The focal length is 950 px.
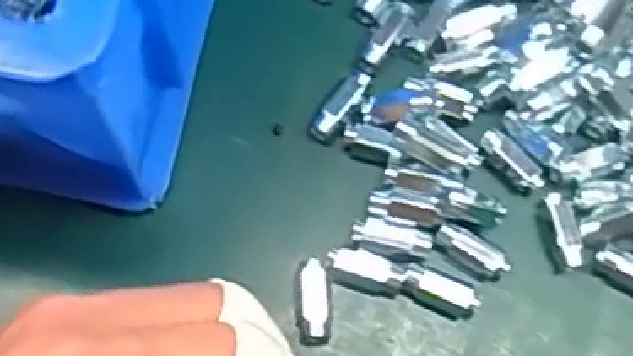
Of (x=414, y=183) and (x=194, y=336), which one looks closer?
(x=194, y=336)

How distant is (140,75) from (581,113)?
0.16 meters

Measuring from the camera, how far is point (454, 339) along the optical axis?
329mm

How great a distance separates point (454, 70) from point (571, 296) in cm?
9.4

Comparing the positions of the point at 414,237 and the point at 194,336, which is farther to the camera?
the point at 414,237

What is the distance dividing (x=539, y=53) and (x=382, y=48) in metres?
0.06

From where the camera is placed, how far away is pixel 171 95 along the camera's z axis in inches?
13.64

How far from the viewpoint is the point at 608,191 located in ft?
1.10

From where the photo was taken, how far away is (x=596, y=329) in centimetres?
33.1

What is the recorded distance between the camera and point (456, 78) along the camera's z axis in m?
0.35

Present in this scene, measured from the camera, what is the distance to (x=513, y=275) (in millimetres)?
337

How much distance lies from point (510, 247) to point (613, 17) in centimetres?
9.2

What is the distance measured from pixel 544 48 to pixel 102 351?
0.629 ft

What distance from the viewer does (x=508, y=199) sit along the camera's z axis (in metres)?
0.34

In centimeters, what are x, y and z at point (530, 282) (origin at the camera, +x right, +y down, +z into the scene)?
(7.7, 3.8, 33.6)

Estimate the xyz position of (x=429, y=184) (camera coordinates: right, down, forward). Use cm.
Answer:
(4.0, 0.2, 33.6)

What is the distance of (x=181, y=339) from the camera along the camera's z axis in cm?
25.2

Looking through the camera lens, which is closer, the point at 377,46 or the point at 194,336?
the point at 194,336

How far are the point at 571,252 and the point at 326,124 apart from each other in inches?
3.88

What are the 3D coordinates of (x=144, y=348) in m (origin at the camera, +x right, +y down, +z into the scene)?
(-0.045, 0.044, 0.246)

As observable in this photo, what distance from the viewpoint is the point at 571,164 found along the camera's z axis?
0.34 meters
